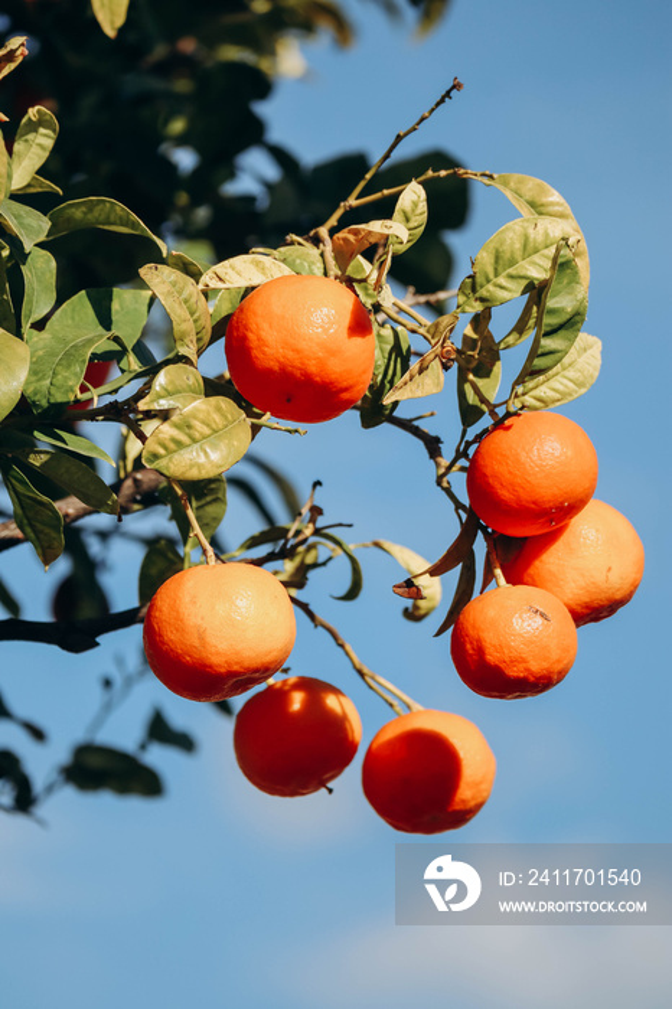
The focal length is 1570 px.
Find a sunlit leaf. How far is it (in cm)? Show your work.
Position in the image: (512, 263)
Endpoints: (457, 310), (564, 221)
Apparent size = √((564 − 457)² + (310 − 221)²) = 139 px
Physical size ≈ 6.4 cm
Depth = focal length × physical size / apparent size = 1570 × 6.4 / 139 = 72.3 cm
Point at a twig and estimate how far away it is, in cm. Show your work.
Position in the image: (387, 157)
Endpoints: (325, 228), (457, 79)
Apparent size = √((457 − 325)² + (228 − 79)²) = 199 px
Physical size ≈ 9.6 cm
Depth = focal length × physical size / apparent size = 1570 × 9.6 / 199 = 75.7 cm
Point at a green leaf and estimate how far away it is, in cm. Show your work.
Position in the image: (560, 314)
Endpoints: (545, 371), (571, 254)
Apparent size = √((571 − 545)² + (371 − 254)²) = 120 px
Physical size ≈ 5.4 cm
Depth = focal length × physical size / apparent size = 1570 × 5.4 / 120 = 70.7 cm
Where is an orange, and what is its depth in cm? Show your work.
Position in the image: (218, 630)
Endpoints: (147, 658), (290, 603)
Apparent size = √((290 − 147)² + (658 − 603)²) = 153 px
Physical size ≈ 6.8 cm
Depth = focal length × physical size / apparent size = 1570 × 6.8 / 153 = 69.8 cm
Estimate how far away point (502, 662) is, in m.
0.704
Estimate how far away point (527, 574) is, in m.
0.749
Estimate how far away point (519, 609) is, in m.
0.702
